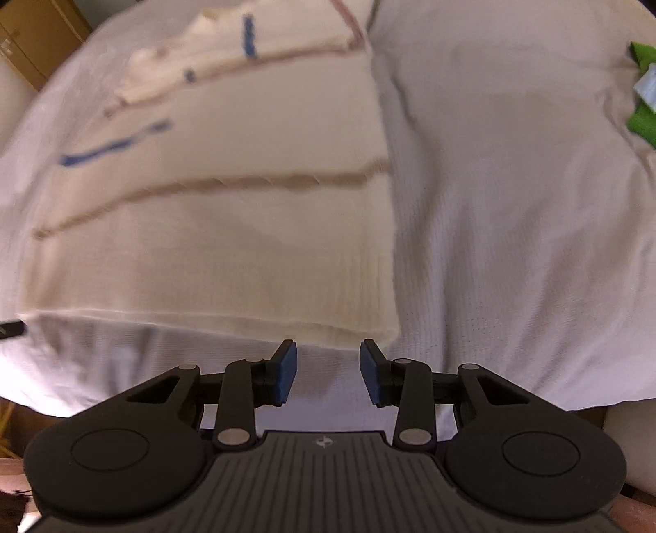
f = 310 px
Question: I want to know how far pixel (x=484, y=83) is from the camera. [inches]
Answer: 9.4 in

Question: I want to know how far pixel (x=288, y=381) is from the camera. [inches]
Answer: 4.1 in

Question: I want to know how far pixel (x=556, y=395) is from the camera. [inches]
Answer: 5.9 in

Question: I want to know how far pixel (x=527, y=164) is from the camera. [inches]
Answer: 7.6 in

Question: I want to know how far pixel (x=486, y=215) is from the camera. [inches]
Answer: 7.3 in

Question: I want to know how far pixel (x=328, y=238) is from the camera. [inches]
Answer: 7.7 in

